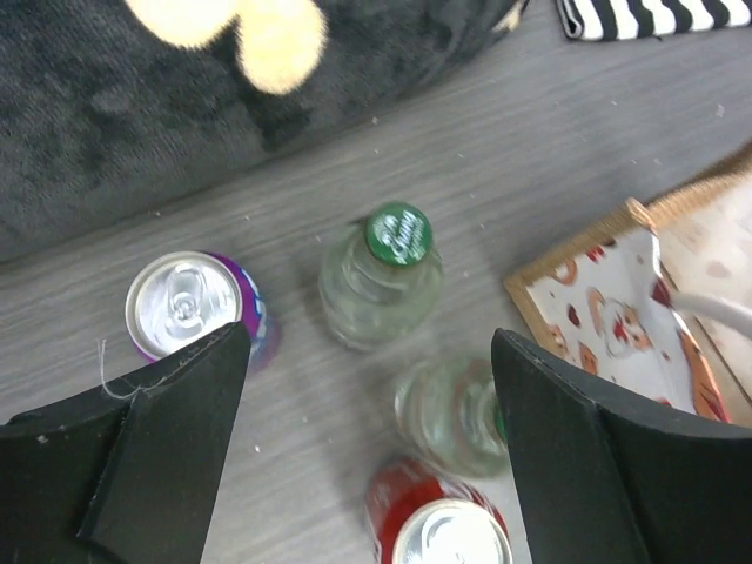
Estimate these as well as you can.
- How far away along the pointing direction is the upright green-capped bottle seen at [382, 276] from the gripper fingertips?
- 1.7 inches along the approach axis.
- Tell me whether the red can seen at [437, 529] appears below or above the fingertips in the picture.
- The red can seen at [437, 529] appears below the fingertips in the picture.
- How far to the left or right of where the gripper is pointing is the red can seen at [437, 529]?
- Maybe 1.2 inches right.
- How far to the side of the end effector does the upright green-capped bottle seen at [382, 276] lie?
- 0.2 inches right, roughly.
